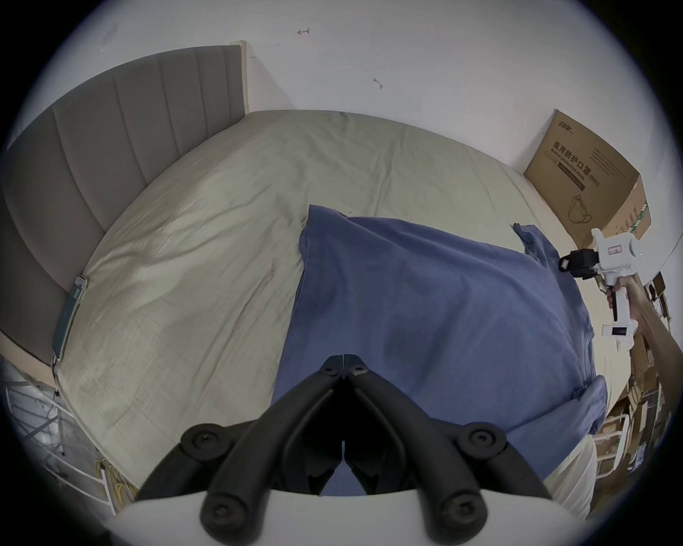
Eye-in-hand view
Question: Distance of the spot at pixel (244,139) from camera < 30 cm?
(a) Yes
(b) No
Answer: b

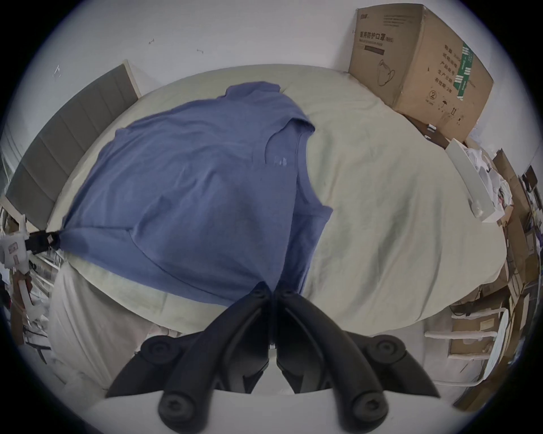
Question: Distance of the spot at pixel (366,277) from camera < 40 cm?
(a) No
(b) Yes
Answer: b

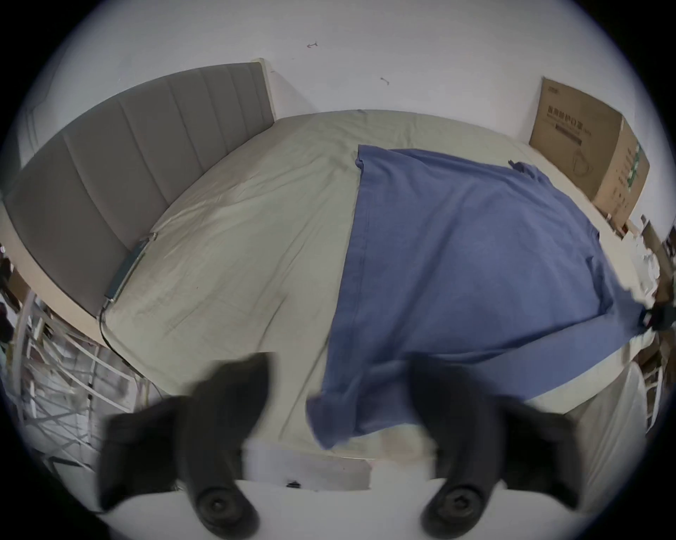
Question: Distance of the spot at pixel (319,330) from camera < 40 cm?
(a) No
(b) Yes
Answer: b

